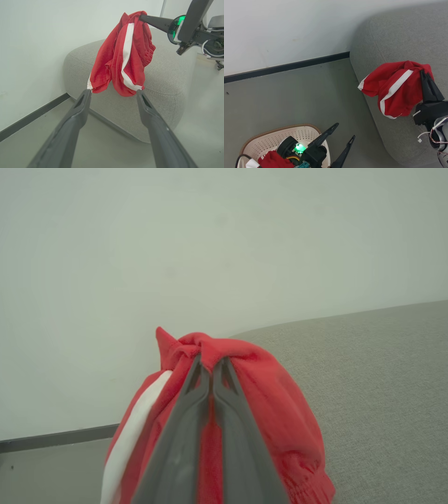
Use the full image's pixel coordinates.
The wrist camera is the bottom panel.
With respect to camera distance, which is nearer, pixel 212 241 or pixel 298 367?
pixel 298 367

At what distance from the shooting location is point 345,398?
0.272 metres

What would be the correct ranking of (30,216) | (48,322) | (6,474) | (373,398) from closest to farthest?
(373,398) < (30,216) < (48,322) < (6,474)

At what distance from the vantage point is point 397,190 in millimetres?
449

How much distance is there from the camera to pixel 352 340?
377 millimetres

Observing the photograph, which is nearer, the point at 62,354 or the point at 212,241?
the point at 212,241

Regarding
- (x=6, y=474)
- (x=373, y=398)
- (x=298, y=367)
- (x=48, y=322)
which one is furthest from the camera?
(x=6, y=474)

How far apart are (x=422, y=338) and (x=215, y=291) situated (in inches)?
14.97

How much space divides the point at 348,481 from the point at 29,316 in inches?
25.17

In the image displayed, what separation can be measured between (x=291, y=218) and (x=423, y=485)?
45.5 centimetres

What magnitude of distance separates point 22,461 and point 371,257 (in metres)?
1.063

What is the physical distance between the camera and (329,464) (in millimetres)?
209

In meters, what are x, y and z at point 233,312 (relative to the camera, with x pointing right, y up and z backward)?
(0.025, 0.056, -0.541)

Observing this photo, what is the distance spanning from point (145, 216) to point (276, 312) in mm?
336

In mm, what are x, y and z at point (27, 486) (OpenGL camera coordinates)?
(-522, -398, -548)

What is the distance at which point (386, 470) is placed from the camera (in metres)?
0.196

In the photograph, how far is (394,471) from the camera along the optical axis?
0.635 ft

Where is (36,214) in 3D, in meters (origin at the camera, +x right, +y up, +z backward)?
(-0.335, 0.219, -0.409)

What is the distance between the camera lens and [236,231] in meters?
0.462

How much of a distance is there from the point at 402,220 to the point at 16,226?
2.470 ft

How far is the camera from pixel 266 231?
0.467 m

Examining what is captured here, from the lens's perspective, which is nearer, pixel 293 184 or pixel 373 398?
pixel 373 398

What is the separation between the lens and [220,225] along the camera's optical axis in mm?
453
